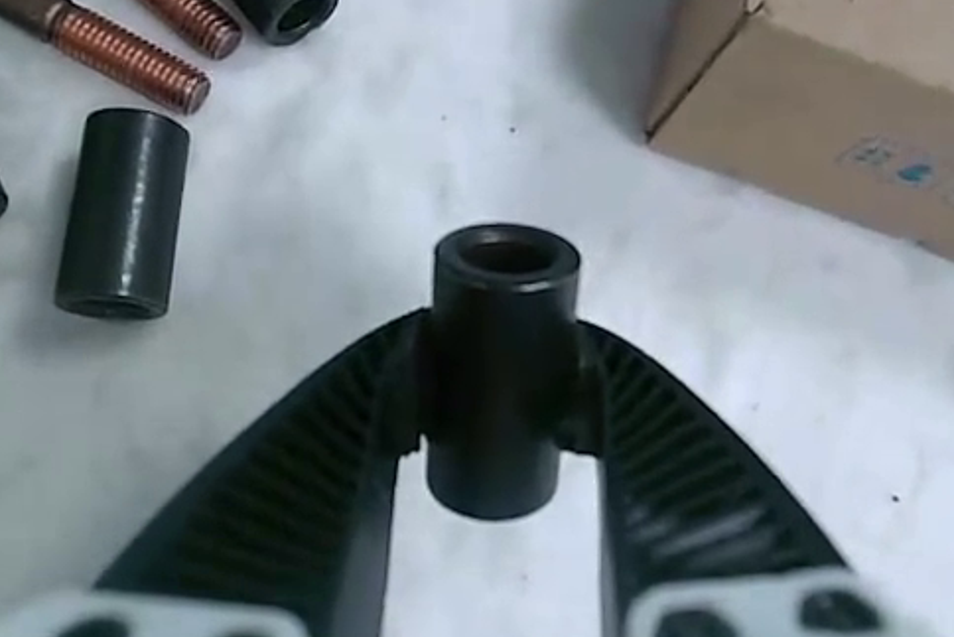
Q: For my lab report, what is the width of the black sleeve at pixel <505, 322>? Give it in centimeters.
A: roughly 2.3 cm
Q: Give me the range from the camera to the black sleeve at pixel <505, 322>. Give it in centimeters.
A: Its depth is about 11.2 cm.
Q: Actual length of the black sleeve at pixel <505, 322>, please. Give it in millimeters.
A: Roughly 40 mm at its longest.
